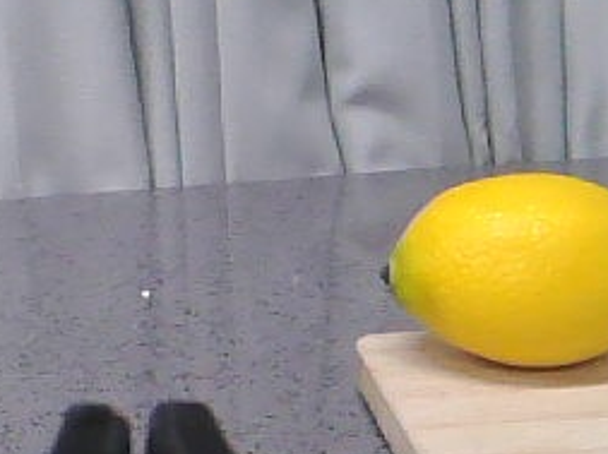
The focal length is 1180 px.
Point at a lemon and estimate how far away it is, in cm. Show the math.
Position in the image: (527, 267)
Edge pixels: (497, 362), (565, 177)
Span in the image = sqrt((565 - 497)^2 + (362 - 177)^2) = 197 px
Real span: about 6.6 cm
Depth = focal length * real span / span in the image = 1180 * 6.6 / 197 = 39.5 cm
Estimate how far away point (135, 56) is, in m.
0.751
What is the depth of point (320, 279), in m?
0.565
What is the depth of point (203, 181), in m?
0.759
